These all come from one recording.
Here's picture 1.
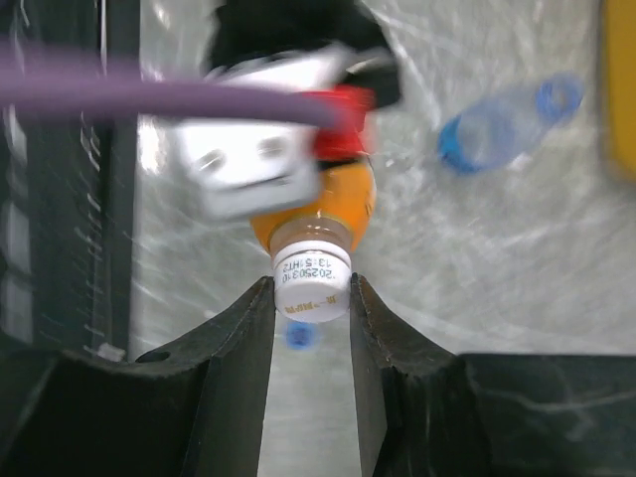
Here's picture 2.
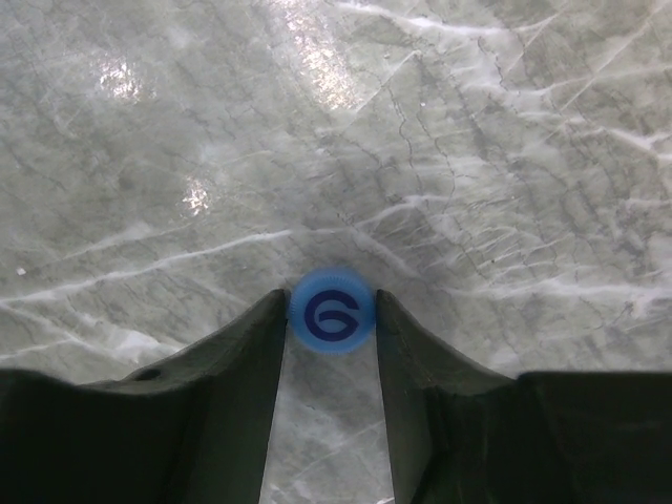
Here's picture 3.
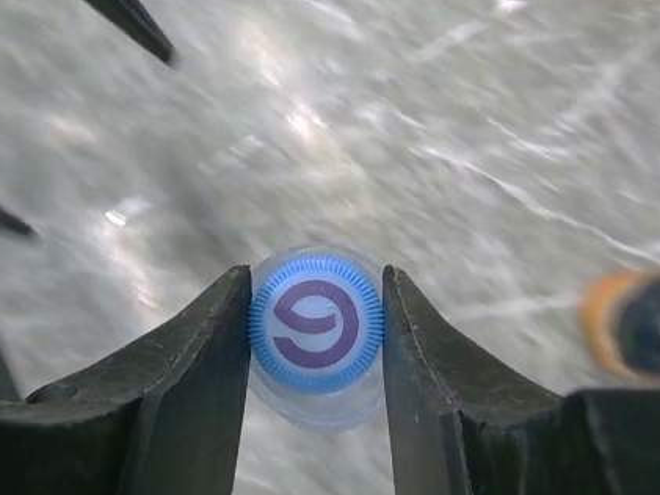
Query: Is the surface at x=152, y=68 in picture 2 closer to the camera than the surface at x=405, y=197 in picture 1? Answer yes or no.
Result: yes
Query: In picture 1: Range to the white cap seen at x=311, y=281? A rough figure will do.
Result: 14 cm
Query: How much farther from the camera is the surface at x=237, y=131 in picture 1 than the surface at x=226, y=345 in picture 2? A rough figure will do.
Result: 3 cm
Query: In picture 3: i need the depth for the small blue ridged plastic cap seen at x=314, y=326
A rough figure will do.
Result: 14 cm
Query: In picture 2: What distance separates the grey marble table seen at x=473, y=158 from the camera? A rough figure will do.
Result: 14 cm
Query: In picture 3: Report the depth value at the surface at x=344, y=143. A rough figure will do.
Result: 42 cm
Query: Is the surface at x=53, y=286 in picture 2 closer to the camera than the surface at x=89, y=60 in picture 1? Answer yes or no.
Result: yes
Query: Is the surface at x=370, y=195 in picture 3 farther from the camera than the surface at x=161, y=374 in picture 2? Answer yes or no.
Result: yes
